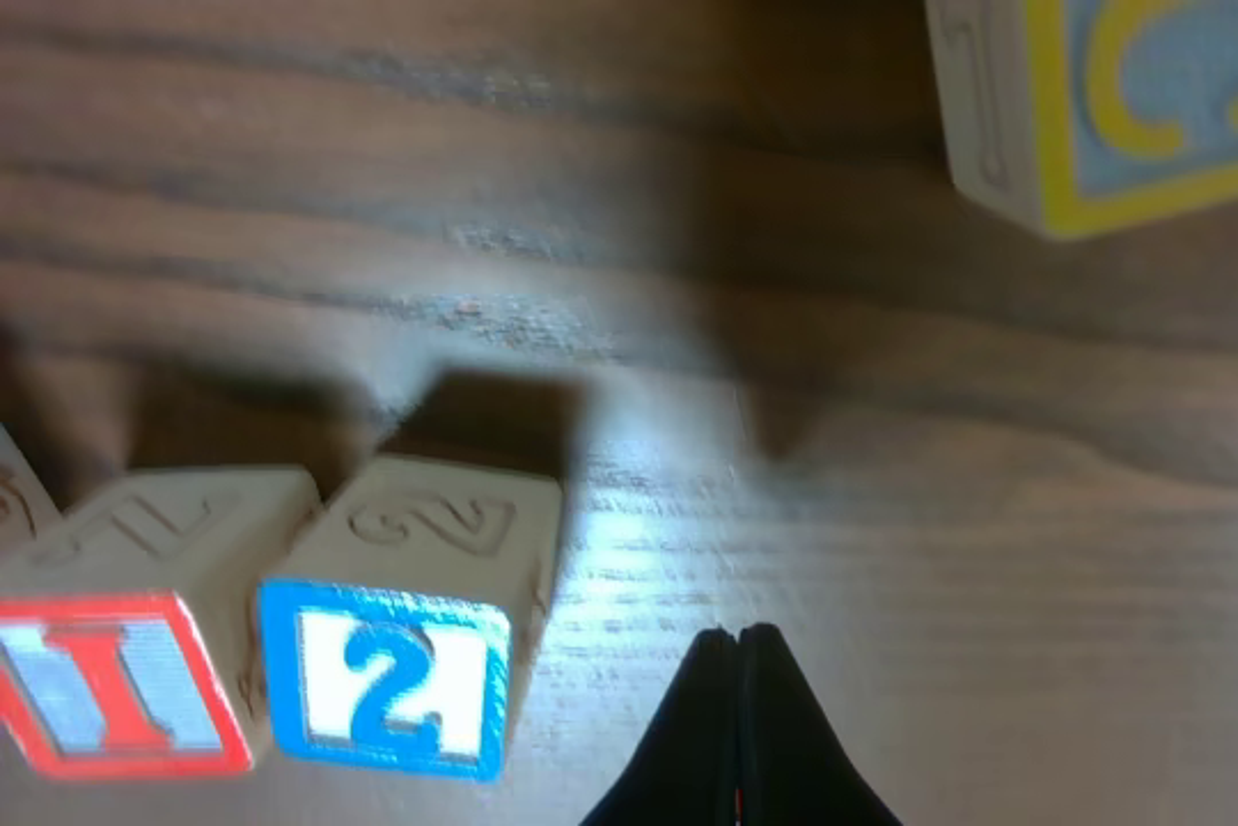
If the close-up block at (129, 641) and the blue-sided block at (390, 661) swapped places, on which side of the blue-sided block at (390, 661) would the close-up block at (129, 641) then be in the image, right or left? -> Right
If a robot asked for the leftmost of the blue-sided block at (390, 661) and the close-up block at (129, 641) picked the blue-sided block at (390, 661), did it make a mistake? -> Yes
